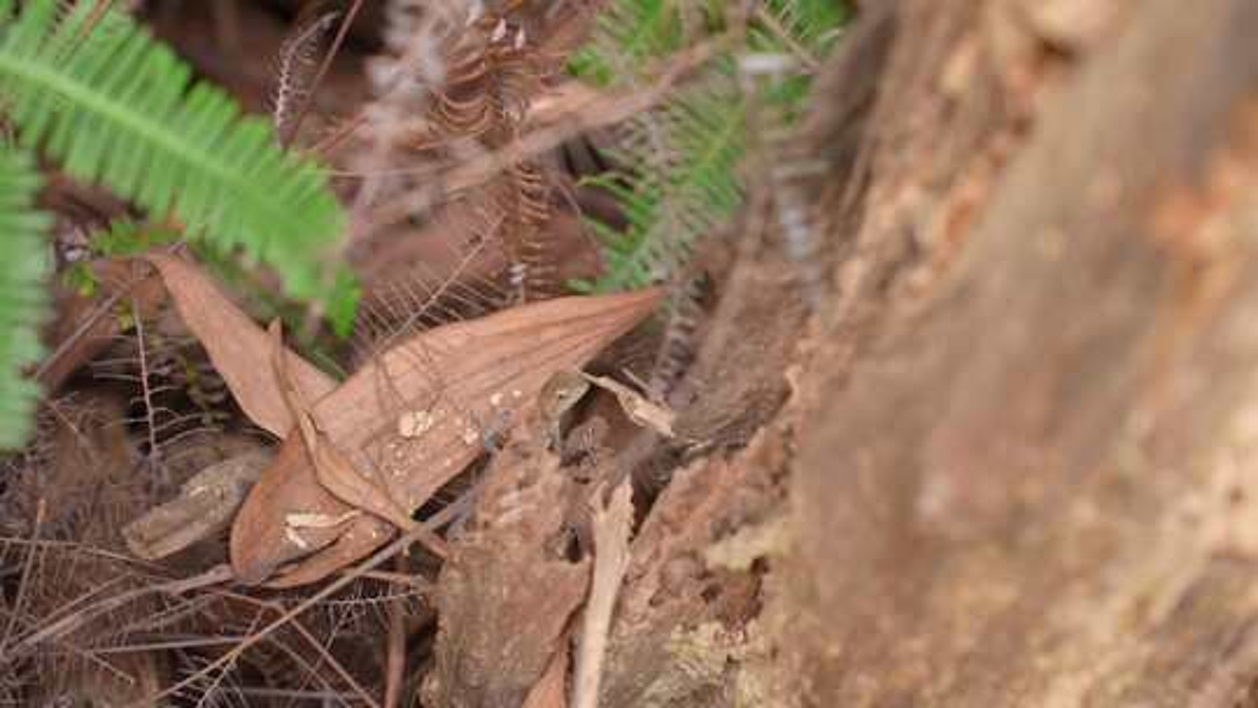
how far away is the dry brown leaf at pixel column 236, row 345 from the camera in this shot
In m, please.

0.652 metres, roughly.

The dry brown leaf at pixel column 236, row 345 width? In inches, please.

0.7 inches

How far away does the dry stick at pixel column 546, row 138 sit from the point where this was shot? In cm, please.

Its depth is about 62.0 centimetres.

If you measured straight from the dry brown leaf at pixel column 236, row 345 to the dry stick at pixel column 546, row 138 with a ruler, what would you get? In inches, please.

Roughly 4.8 inches in a straight line.

